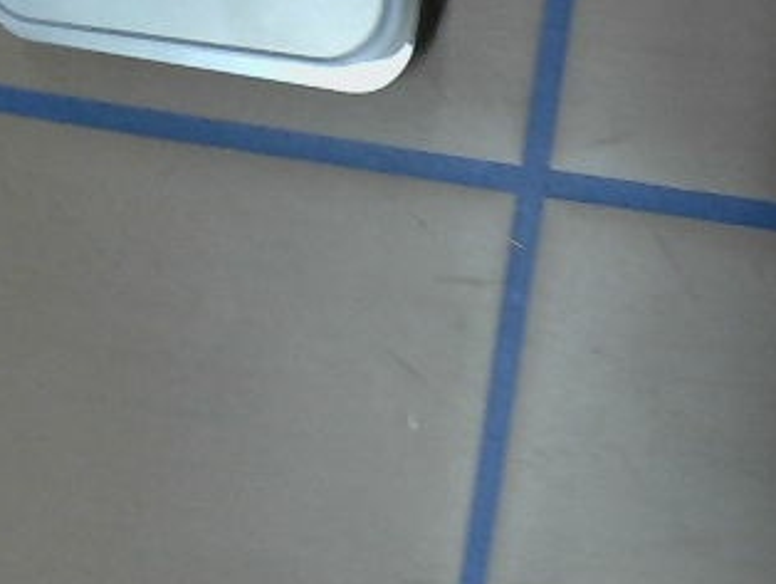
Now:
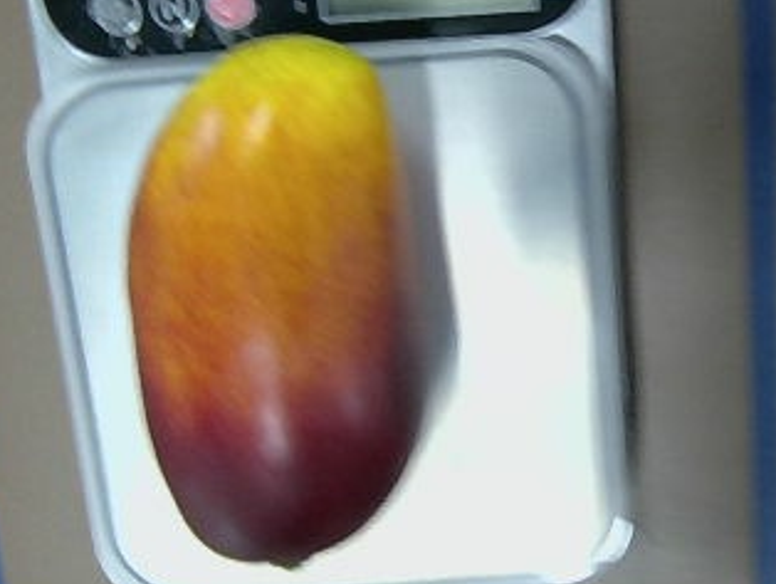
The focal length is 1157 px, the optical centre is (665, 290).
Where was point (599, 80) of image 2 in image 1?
out of view
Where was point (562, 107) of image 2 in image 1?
out of view
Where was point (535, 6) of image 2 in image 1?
out of view
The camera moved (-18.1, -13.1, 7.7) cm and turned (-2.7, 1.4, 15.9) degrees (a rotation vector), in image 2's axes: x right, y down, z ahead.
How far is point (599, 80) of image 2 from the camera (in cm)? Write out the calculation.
In image 1: out of view, so can't triangulate
Estimated depth: about 30.0 cm
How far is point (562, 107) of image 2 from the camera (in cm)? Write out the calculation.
In image 1: out of view, so can't triangulate
Estimated depth: about 29.8 cm
